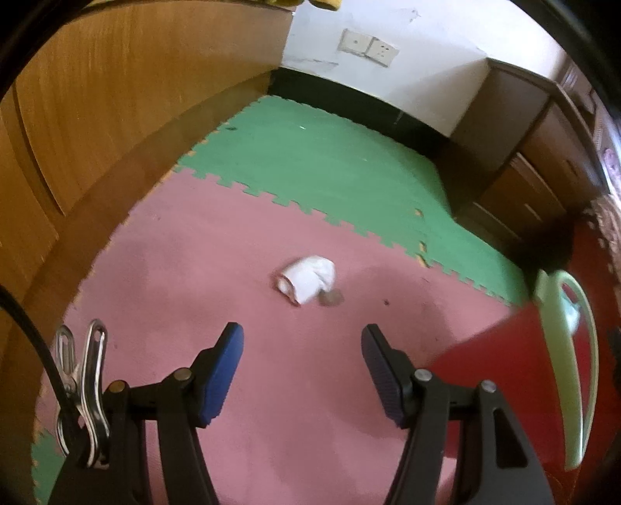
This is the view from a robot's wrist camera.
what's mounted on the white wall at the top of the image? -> white wall outlets or switches
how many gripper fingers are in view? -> two
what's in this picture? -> A gripper is over a pink and green foam mat with a crumpled white item on it, with a red bin with a pale green rim at right and wooden furniture around the room.
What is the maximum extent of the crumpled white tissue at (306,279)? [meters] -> 0.086 m
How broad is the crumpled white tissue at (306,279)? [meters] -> 0.057 m
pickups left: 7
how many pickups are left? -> There are 7 pickups left.
